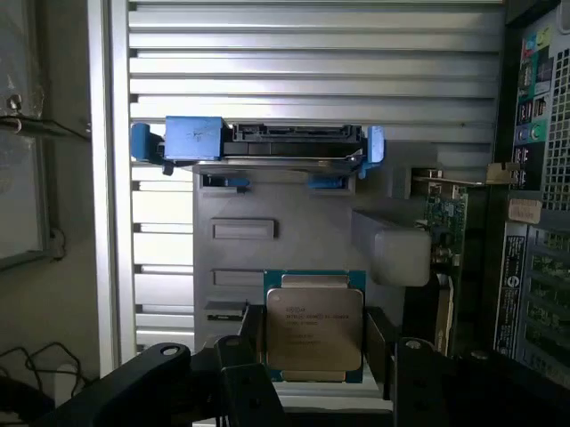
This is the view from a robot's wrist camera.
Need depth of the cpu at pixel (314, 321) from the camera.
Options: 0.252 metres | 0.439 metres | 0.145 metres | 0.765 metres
0.145 metres
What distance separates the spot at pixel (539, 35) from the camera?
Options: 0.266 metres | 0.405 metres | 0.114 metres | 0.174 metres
0.266 metres
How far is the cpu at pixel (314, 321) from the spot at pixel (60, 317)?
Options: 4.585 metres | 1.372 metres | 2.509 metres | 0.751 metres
1.372 metres
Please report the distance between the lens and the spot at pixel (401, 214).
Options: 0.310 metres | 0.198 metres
0.310 metres
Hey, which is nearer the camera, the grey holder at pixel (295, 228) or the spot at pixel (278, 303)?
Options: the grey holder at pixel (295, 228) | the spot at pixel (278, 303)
the spot at pixel (278, 303)
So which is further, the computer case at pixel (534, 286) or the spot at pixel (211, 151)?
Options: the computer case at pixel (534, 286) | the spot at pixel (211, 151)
the computer case at pixel (534, 286)
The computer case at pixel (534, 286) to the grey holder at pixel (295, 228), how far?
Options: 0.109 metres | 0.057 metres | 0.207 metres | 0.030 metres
0.207 metres
